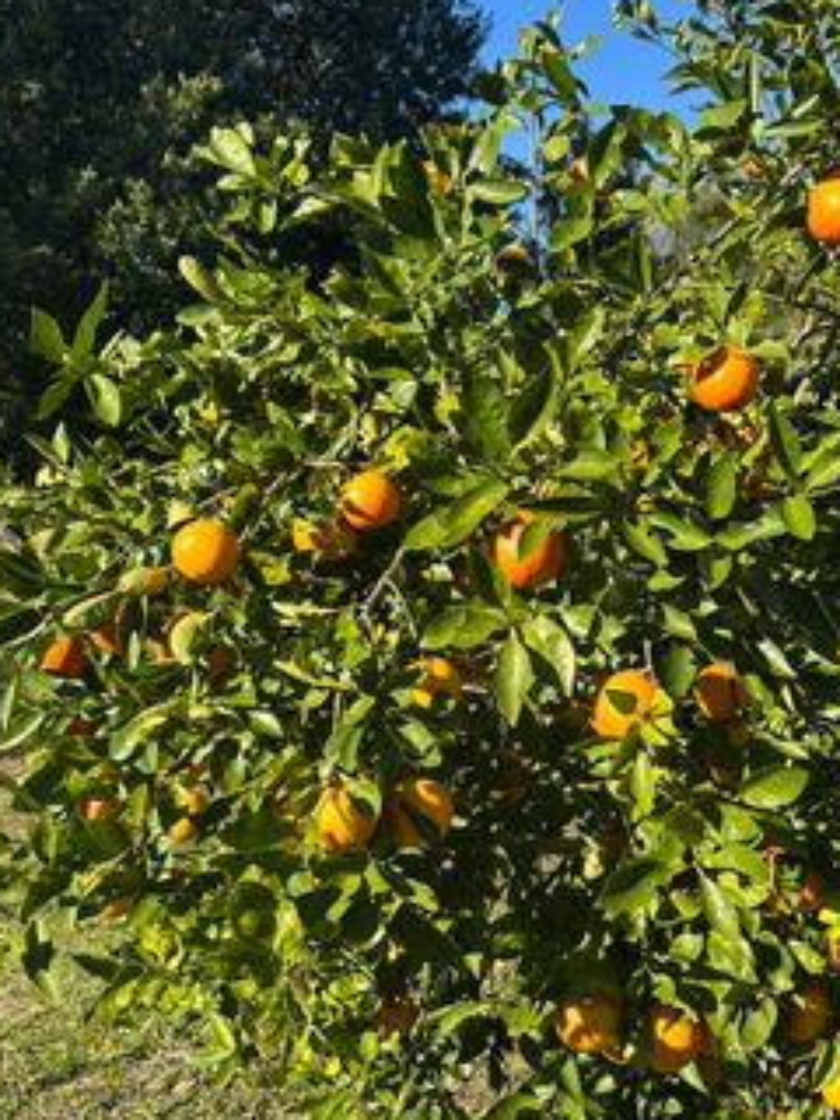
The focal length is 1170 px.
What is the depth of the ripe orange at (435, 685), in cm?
125.2
